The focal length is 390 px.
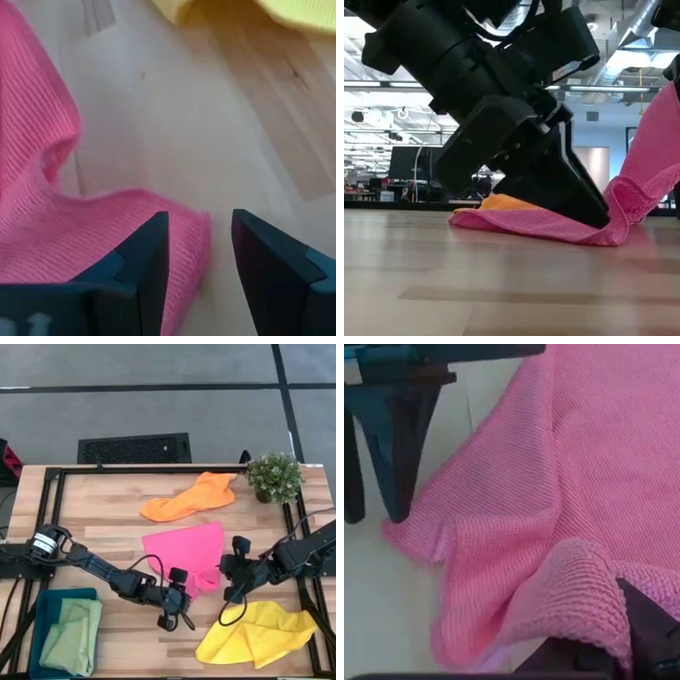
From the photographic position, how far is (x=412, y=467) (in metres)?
0.206

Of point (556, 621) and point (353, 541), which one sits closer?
point (556, 621)

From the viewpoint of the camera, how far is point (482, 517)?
21.1 centimetres

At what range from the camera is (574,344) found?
0.291 meters

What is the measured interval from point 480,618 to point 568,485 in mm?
96

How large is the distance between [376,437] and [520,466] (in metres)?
0.084

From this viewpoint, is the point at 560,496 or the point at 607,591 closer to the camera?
the point at 607,591

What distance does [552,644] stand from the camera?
6.7 centimetres

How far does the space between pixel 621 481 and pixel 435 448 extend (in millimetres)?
122

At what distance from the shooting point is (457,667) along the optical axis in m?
0.198

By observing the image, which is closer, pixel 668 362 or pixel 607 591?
pixel 607 591

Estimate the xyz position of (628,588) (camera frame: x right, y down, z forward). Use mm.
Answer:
(29, 19, 94)

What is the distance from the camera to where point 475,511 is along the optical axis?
0.228 meters

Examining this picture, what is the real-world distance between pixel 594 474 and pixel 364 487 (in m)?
0.143

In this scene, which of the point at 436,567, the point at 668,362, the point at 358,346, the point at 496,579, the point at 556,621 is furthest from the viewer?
the point at 668,362

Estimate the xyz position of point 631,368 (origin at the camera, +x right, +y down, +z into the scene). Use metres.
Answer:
(0.090, -0.107, 0.284)

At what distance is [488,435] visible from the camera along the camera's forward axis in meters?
0.251

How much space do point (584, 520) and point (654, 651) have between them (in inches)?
6.66

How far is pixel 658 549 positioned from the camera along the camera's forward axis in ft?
0.750

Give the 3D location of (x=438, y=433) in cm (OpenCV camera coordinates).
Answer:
(-4.7, -5.1, 26.4)

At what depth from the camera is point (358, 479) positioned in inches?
8.77

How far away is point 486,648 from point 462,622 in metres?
0.018

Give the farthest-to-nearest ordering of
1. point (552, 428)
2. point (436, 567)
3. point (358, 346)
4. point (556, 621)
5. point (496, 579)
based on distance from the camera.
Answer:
1. point (552, 428)
2. point (436, 567)
3. point (496, 579)
4. point (358, 346)
5. point (556, 621)
